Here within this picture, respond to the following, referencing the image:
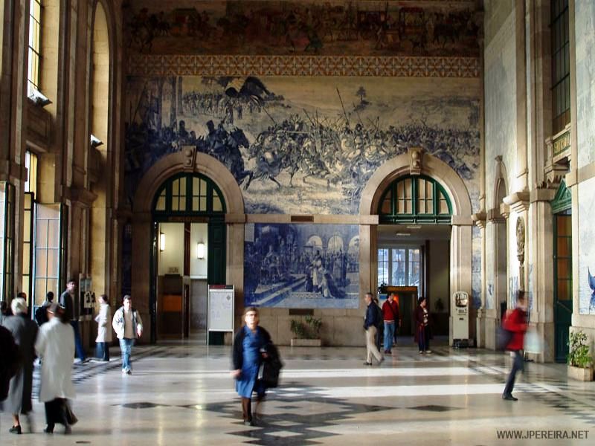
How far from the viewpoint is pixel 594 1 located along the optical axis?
18391 mm

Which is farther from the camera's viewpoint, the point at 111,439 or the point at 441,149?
the point at 441,149

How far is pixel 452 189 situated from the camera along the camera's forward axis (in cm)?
2831

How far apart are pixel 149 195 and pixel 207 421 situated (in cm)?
1712

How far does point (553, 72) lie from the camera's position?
22.4 m

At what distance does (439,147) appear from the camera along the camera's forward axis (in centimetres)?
2845

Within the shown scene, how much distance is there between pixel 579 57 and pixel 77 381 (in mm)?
12196

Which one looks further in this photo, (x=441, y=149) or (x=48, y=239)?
(x=441, y=149)

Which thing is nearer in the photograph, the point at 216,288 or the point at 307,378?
the point at 307,378

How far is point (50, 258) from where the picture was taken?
21.7 meters

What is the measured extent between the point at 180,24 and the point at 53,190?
9504 mm

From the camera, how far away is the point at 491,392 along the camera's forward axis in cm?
1532

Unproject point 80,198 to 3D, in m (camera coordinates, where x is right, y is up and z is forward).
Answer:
(-5.55, 0.62, 23.08)

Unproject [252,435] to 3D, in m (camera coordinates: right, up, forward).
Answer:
(-0.53, -2.52, 10.67)

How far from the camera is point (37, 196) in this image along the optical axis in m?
21.4

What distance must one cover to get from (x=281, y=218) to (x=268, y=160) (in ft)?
6.05

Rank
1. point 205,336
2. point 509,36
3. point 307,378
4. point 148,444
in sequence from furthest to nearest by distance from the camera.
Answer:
1. point 205,336
2. point 509,36
3. point 307,378
4. point 148,444

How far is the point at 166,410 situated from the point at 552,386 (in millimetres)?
7367

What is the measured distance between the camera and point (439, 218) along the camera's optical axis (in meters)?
28.5

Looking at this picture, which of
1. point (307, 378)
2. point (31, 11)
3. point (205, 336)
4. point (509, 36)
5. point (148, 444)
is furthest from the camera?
point (205, 336)

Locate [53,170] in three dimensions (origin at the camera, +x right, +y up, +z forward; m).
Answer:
(-5.78, 1.24, 21.33)

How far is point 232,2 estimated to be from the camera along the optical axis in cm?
2873

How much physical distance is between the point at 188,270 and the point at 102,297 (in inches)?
700
